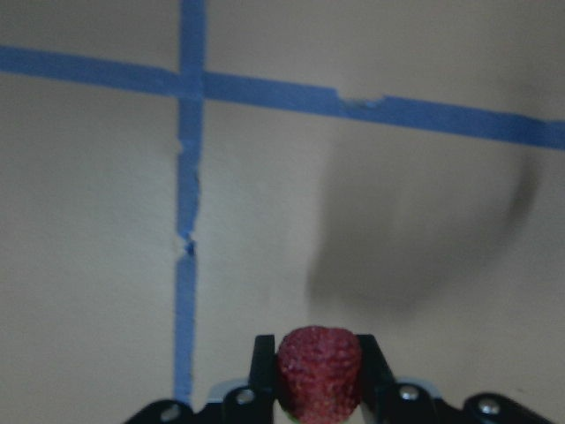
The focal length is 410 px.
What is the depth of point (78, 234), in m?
0.19
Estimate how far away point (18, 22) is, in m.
0.16
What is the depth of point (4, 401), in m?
0.24
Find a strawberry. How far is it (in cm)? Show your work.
Position in the image: (319, 358)
Edge pixels: (278, 374), (358, 374)
Span in the image = 358 - 278 = 80 px
Actual span: about 2.6 cm
Distance from the camera = focal length * actual span / span in the image = 410 * 2.6 / 80 = 13.3 cm
